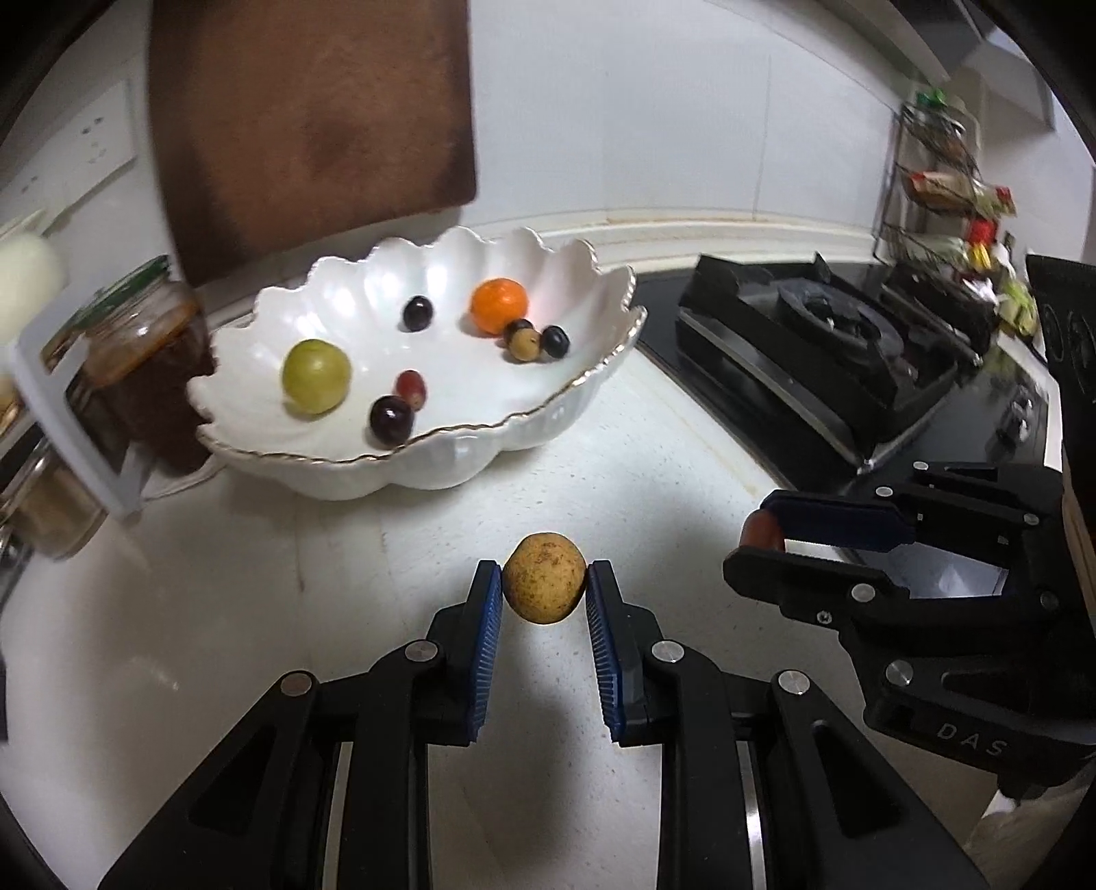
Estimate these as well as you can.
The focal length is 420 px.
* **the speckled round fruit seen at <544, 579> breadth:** 23 millimeters
